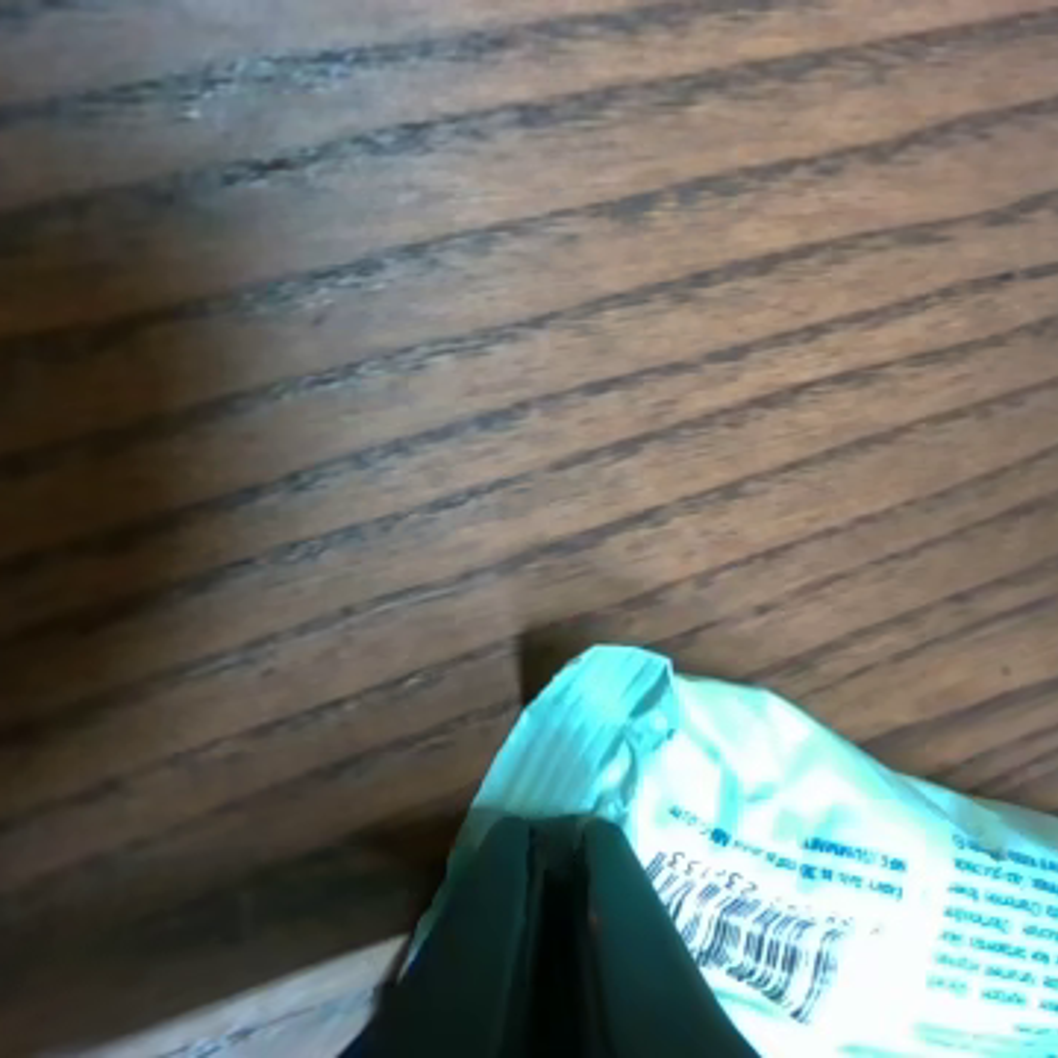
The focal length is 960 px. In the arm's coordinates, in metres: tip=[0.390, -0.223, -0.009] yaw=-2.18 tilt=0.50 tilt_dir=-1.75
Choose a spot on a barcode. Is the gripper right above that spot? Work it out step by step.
Barcode: pixel (762, 941)
Spot straight below the gripper: (525, 848)
Error right in the picture: about 0.021 m
Error up in the picture: about -0.009 m
Picture right, in the arm's axes = (cos(yaw), sin(yaw)) = (cos(-2.18), sin(-2.18)) = (-0.572, -0.820)
Picture up, in the arm's axes = (-sin(yaw), cos(yaw)) = (0.820, -0.572)
Move = error right * picture right + error up * picture up = 0.021 * (-0.572, -0.820) + (-0.009) * (0.820, -0.572) = (-0.019, -0.012) m
New position = tip + move = (0.390, -0.223) + (-0.019, -0.012) = (0.371, -0.235) m
Length of the move = sqrt((-0.019)^2 + (-0.012)^2) = 0.022 m
Lined up (within 0.02 m)? 0.022 >= 0.02, so no
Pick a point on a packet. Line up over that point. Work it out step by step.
Packet: pixel (912, 921)
Spot straight below the gripper: (525, 848)
Error right in the picture: about 0.038 m
Error up in the picture: about -0.010 m
Picture right, in the arm's axes = (cos(yaw), sin(yaw)) = (cos(-2.18), sin(-2.18)) = (-0.572, -0.820)
Picture up, in the arm's axes = (-sin(yaw), cos(yaw)) = (0.820, -0.572)
Move = error right * picture right + error up * picture up = 0.038 * (-0.572, -0.820) + (-0.010) * (0.820, -0.572) = (-0.030, -0.025) m
New position = tip + move = (0.390, -0.223) + (-0.030, -0.025) = (0.360, -0.248) m
Length of the move = sqrt((-0.030)^2 + (-0.025)^2) = 0.039 m
Lined up before moving (within 0.02 m)? 0.039 >= 0.02, so no
